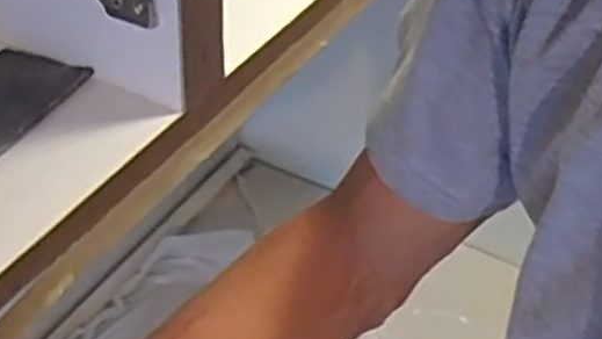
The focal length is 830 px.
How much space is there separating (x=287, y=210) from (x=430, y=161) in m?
0.916

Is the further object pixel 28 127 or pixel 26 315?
pixel 28 127

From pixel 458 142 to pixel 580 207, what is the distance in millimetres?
87

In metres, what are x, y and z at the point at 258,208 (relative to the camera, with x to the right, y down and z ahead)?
(-0.064, 0.058, 1.240)

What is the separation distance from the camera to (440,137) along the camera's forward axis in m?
0.362

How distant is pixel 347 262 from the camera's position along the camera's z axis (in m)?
0.442

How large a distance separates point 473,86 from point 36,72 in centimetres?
25.1

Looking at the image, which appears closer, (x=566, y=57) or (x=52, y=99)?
(x=566, y=57)

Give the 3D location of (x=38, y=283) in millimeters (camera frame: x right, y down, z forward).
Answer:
(-119, 52, 372)

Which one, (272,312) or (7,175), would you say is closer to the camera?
(7,175)

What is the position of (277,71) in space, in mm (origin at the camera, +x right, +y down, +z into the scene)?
(-15, -62, 522)

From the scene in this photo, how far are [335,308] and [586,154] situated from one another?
0.212 metres

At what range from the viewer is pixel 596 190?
27.3 cm

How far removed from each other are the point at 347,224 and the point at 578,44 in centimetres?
19.0

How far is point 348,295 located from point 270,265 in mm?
45

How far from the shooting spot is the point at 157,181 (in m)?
0.433

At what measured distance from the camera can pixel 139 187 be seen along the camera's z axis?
0.424m

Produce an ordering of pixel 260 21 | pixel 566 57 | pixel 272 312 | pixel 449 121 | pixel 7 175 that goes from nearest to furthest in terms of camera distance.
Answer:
pixel 566 57, pixel 449 121, pixel 7 175, pixel 272 312, pixel 260 21

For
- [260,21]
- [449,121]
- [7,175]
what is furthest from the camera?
[260,21]

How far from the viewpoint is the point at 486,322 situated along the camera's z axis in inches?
41.77

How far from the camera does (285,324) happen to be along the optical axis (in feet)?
1.440

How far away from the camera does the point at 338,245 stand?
0.441 meters

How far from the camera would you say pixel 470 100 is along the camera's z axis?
349 mm
